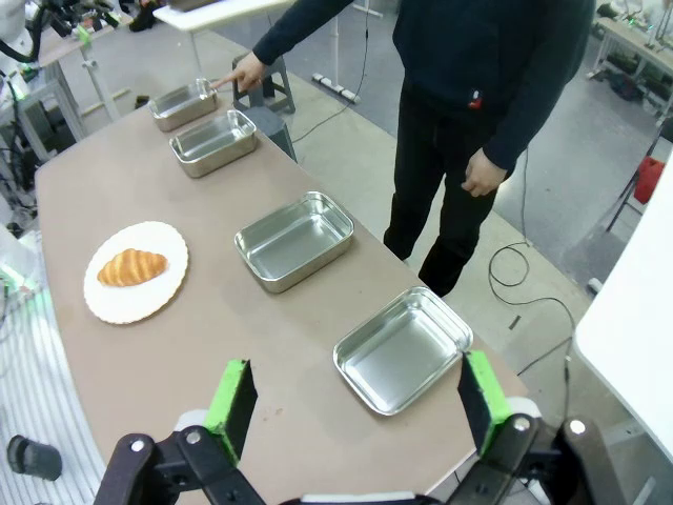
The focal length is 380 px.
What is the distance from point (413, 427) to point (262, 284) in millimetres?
319

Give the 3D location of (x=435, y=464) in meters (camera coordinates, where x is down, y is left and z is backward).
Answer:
(0.283, -0.136, -0.462)

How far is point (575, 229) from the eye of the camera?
1.841 metres

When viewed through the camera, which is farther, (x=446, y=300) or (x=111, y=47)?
(x=111, y=47)

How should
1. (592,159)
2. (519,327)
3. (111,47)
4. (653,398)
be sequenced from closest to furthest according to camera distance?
1. (653,398)
2. (519,327)
3. (592,159)
4. (111,47)

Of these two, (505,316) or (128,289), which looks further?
(505,316)

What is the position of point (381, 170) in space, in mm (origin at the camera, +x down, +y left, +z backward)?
(-502, -249, -2109)

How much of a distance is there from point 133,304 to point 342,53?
3.059 m

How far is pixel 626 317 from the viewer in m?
0.582

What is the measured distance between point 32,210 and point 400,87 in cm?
275.0

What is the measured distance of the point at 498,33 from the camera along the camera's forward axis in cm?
56.8

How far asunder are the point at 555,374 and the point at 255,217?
139.5 centimetres

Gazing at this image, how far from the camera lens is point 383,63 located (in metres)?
2.886

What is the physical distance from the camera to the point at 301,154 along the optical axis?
2205 mm

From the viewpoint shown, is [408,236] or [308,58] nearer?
[408,236]

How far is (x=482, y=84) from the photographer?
68.1cm

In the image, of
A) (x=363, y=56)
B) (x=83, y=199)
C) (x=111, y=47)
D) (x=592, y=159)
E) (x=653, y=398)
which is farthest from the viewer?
(x=111, y=47)

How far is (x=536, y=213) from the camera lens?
6.271 feet

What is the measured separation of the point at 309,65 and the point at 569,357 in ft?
9.184

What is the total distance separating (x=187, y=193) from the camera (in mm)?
769

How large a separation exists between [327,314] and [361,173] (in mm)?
1614

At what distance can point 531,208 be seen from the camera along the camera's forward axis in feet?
6.337

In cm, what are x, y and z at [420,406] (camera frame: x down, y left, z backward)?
(21.2, -11.9, -51.3)
